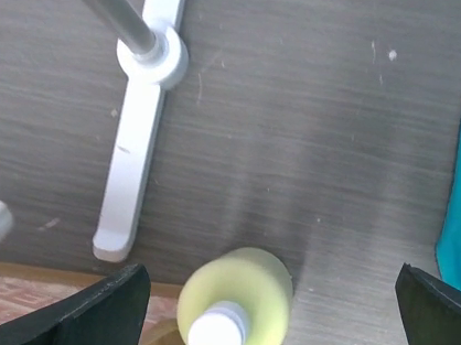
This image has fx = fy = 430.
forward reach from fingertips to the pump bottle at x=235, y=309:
4cm
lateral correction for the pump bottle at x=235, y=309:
left
